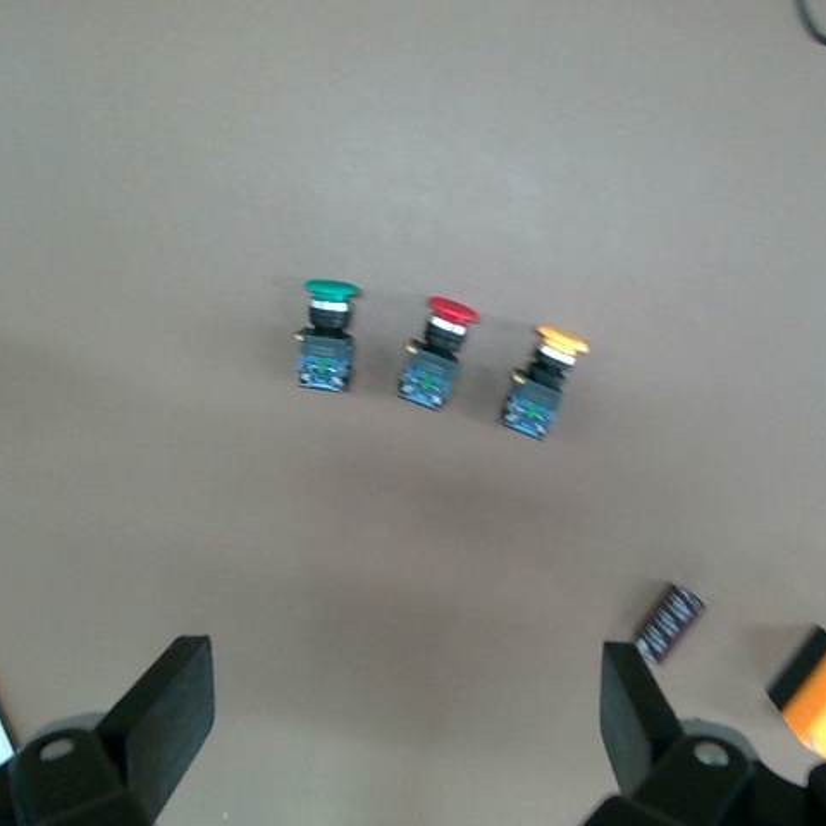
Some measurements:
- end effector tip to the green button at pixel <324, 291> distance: 351 millimetres
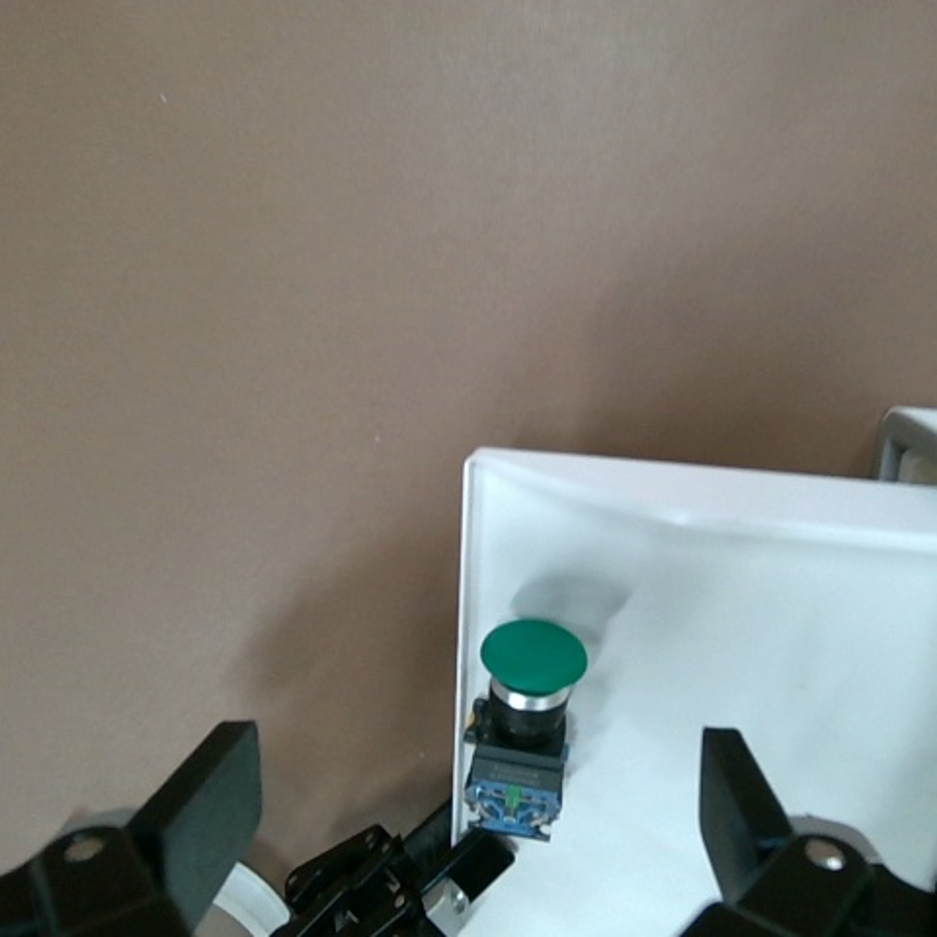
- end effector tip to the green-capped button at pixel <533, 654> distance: 109 millimetres
